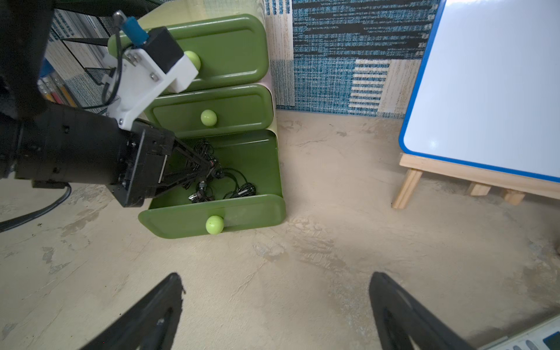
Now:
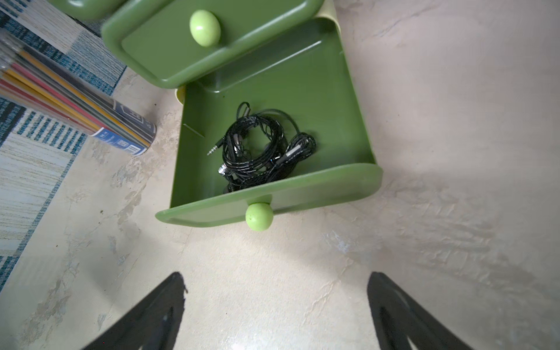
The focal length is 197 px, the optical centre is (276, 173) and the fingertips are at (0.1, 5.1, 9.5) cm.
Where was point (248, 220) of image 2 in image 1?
[208, 225]
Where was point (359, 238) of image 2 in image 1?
[272, 247]
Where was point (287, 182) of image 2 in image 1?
[237, 200]
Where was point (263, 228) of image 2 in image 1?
[217, 233]
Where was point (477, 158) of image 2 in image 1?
[331, 210]
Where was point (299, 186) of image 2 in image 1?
[243, 204]
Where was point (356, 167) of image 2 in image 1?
[271, 197]
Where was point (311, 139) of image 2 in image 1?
[253, 188]
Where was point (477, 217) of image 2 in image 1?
[328, 237]
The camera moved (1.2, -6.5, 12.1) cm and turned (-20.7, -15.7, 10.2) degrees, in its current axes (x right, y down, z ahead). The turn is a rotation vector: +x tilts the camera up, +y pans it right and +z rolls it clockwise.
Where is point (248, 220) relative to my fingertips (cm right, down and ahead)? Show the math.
In image 1: (208, 225)
Lens distortion: small
Without the rotation = (208, 225) rotated by (20.7, 15.7, -10.2) degrees = (269, 157)
Parallax in y = 157 - 220 = -63 px
Pixels from centre = 157 - 173 = -16 px
Depth = (focal length · move down - pixels from centre · move ahead) / parallax = (197 · (-6.5) - (-16) · 12.1) / (-63) = (-1280.5 - (-193.6)) / (-63) = -1086.9 / (-63) = 17.3 cm
Right of the camera ≈ -2.4 cm
Down from the camera ≈ 3.8 cm
From the fingertips = (right, down, depth) - fingertips = (-2.4, 3.8, 17.3) - (0.1, 5.1, 9.5) = (-2.5, -1.3, 7.8) cm
Between the fingers? no
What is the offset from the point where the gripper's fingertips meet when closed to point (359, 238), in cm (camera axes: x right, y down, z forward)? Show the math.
In image 1: (272, 247)
Lens distortion: small
Without the rotation = (272, 247) rotated by (20.7, 15.7, -10.2) degrees = (333, 169)
Parallax in y = 169 - 238 = -69 px
Pixels from centre = 169 - 173 = -4 px
Depth = (focal length · move down - pixels from centre · move ahead) / parallax = (197 · (-6.5) - (-4) · 12.1) / (-69) = (-1280.5 - (-48.4)) / (-69) = -1232.1 / (-69) = 17.9 cm
Right of the camera ≈ 7.5 cm
Down from the camera ≈ 5.5 cm
From the fingertips = (right, down, depth) - fingertips = (7.5, 5.5, 17.9) - (0.1, 5.1, 9.5) = (7.4, 0.4, 8.4) cm
Between the fingers? no
